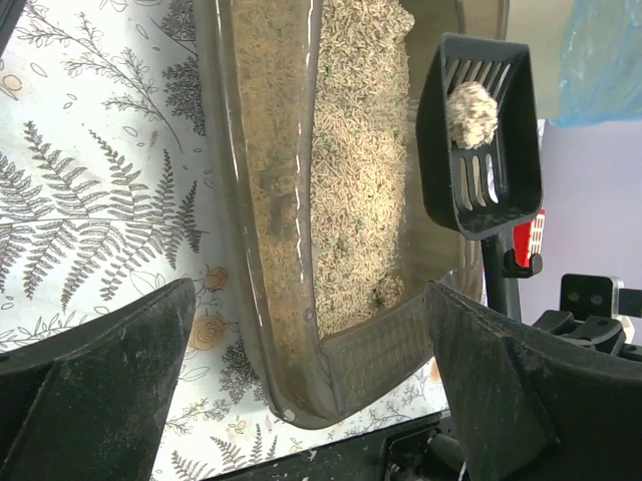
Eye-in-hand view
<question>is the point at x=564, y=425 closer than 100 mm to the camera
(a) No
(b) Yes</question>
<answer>(b) Yes</answer>
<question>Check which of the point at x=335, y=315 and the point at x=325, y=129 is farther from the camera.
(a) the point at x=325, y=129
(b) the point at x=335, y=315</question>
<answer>(b) the point at x=335, y=315</answer>
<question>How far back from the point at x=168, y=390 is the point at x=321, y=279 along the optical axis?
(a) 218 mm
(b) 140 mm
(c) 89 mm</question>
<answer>(a) 218 mm</answer>
